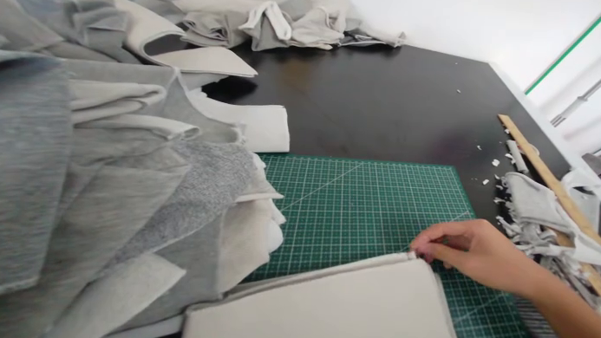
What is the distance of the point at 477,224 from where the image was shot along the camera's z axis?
0.824ft

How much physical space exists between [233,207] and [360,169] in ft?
0.61

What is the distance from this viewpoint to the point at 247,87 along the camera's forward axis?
0.59 metres

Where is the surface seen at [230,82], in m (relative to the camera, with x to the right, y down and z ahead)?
(-0.139, -0.237, 0.590)

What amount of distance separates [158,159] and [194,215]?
0.192 ft

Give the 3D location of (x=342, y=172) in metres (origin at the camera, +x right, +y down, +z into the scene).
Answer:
(0.061, 0.009, 0.401)

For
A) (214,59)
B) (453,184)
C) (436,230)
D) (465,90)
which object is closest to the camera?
(436,230)

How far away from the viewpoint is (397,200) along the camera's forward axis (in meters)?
0.37

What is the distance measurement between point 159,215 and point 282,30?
661mm

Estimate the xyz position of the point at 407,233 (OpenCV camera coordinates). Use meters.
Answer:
(0.133, 0.110, 0.334)

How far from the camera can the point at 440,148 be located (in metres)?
0.92

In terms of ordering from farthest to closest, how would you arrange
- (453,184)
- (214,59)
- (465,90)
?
(465,90), (214,59), (453,184)

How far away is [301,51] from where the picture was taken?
0.72m

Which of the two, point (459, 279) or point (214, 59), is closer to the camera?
point (459, 279)

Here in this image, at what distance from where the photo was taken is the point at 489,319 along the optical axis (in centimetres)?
26.8

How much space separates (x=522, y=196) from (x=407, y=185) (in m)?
0.18

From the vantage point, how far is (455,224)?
10.42 inches

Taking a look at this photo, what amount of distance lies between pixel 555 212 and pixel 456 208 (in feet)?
0.54

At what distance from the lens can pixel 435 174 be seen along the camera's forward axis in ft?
1.30

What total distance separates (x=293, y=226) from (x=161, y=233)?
14.8cm

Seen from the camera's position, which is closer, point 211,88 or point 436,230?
point 436,230

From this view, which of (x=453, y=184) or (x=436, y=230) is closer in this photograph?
(x=436, y=230)

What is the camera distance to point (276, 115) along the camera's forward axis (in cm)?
46.0
